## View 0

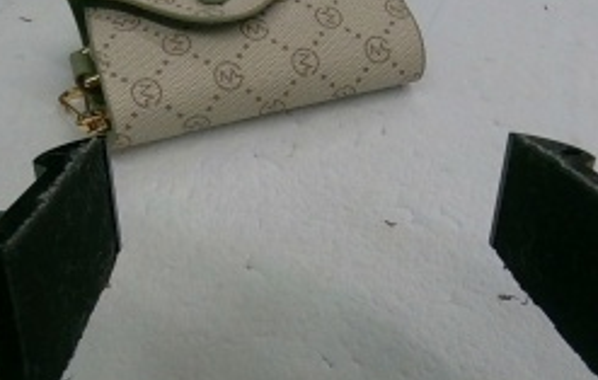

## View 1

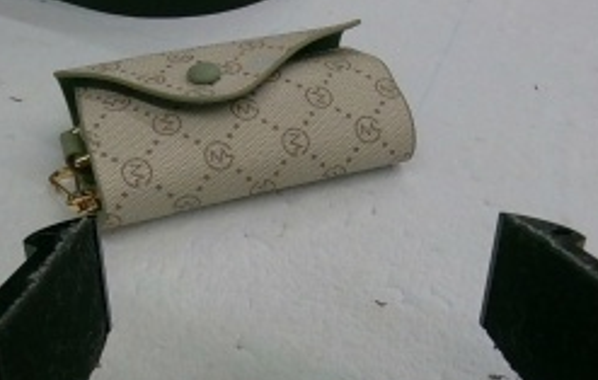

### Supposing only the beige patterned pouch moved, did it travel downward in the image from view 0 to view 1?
Yes

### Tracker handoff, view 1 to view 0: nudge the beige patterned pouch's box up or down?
Up

